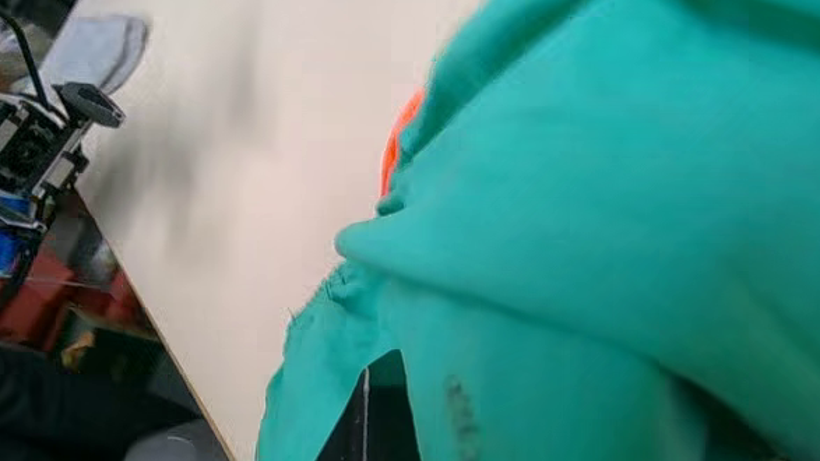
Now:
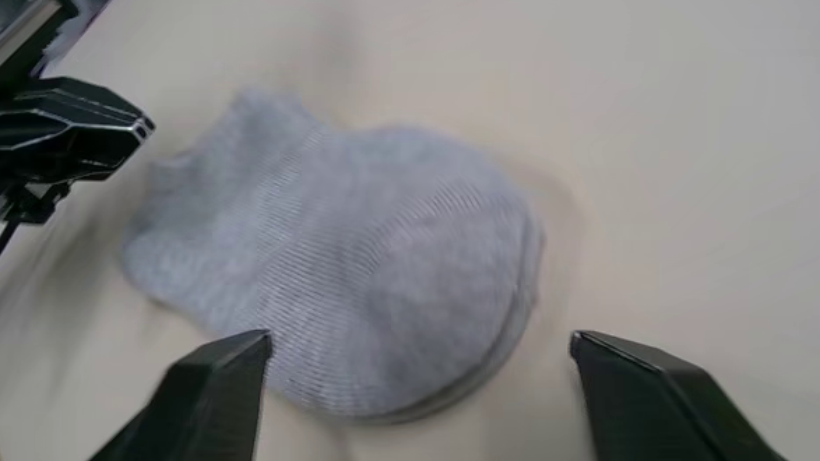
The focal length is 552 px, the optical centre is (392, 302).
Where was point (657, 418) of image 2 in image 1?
on the gripper
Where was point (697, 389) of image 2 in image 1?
on the gripper
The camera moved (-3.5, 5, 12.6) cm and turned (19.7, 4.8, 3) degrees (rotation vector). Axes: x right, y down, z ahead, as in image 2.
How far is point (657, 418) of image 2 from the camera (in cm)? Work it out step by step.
Same point in image 1: it moves with the camera, so can't triangulate
Depth ≈ 7.1 cm
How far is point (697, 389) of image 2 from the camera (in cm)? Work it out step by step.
Same point in image 1: it moves with the camera, so can't triangulate
Depth ≈ 7.0 cm
